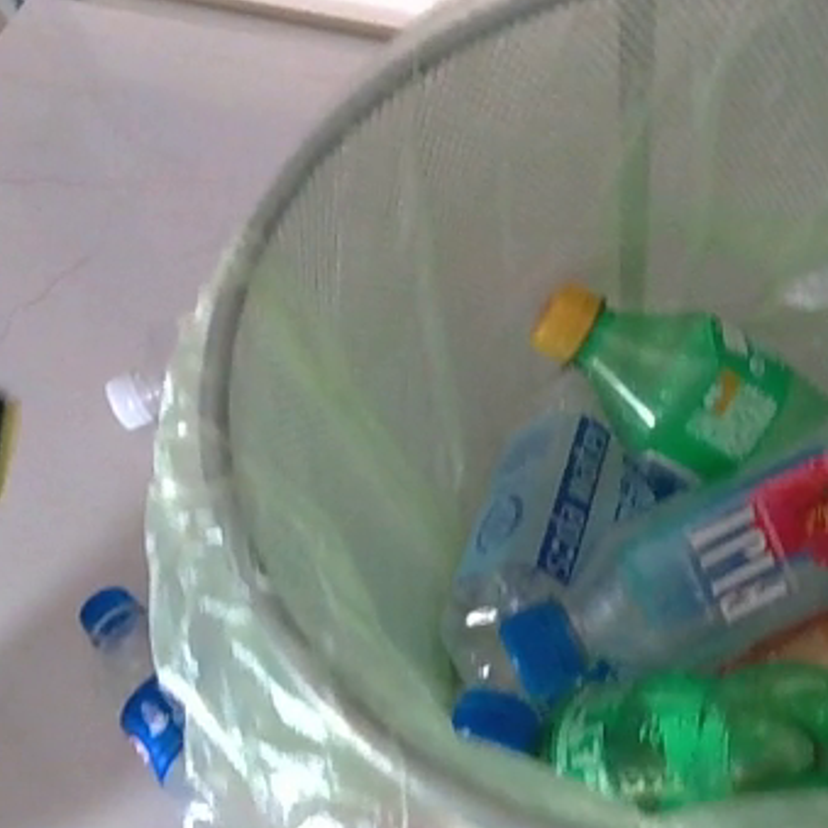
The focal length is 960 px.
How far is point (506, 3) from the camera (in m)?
0.28
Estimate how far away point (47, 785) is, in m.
0.50
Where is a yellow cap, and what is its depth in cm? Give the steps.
Location: (562, 328)
Opposite edges: (548, 358), (582, 290)
Apparent size = √((582 − 548)² + (358 − 290)²) = 76 px
Physical size ≈ 2.8 cm
Distance = focal length × physical size / apparent size = 960 × 2.8 / 76 = 35.4 cm
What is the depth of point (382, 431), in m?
0.35
